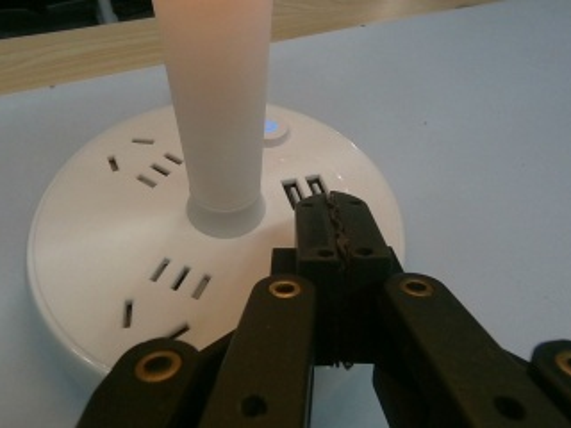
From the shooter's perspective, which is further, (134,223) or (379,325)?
(134,223)

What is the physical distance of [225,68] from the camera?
0.077m

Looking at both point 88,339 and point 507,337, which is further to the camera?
point 507,337

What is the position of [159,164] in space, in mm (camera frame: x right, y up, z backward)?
(-43, 17, -132)

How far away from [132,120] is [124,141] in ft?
0.041

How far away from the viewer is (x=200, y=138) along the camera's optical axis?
9.1cm

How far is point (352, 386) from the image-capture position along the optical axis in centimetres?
11.9

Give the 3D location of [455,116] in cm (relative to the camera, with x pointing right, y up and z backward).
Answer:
(9.5, 5.4, -21.4)

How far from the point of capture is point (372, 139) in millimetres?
196

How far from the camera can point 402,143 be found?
0.644 ft

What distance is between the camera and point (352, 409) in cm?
11.6

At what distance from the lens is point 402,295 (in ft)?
0.227

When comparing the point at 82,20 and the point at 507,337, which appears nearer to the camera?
the point at 507,337

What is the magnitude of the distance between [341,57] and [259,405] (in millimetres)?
232

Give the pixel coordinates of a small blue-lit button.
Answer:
(272,129)

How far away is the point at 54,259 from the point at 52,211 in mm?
18

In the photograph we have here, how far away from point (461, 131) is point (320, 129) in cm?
9.8

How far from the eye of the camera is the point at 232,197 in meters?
0.107
